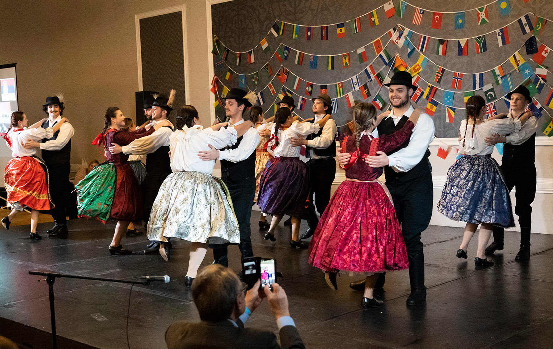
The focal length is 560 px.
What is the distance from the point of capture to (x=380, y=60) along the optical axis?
661cm

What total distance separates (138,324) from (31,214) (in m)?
3.59

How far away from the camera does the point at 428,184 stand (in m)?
3.36

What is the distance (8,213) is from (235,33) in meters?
4.83

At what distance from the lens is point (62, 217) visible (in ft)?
20.7

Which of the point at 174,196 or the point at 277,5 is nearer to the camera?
the point at 174,196

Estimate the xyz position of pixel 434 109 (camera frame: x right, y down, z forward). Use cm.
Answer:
(175, -72, 622)

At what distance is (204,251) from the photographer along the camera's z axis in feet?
12.8

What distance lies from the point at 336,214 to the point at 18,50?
971 cm

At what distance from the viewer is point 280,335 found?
1682mm

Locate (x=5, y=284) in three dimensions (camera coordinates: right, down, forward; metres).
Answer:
(-2.01, 0.82, 4.17)

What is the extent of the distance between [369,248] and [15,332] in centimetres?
211

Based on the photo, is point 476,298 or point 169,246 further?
point 169,246

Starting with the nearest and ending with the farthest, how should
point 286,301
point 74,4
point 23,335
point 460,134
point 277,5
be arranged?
point 286,301
point 23,335
point 460,134
point 277,5
point 74,4

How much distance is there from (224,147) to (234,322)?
240 cm

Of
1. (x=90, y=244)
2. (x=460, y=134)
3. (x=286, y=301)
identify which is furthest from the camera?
(x=90, y=244)

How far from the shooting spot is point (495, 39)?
5.76 metres

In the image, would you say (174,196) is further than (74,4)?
No

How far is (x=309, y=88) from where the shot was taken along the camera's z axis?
7.33 meters

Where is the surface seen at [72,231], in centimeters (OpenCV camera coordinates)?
(-238, 67, 656)

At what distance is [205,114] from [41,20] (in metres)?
4.70

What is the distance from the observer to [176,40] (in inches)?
349

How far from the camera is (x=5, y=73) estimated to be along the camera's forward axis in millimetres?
9528
